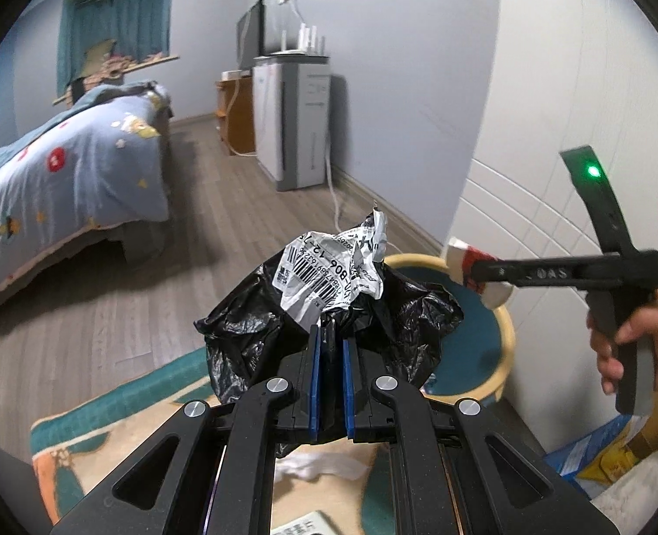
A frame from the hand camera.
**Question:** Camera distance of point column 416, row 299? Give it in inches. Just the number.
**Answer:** 5.4

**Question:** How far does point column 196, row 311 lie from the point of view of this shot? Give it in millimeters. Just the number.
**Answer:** 642

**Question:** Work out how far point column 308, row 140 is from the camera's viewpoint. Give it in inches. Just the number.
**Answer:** 41.0

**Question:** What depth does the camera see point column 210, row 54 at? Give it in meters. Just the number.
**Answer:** 2.053

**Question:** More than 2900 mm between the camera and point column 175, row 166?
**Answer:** nope

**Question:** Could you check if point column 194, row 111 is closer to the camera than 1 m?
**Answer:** nope

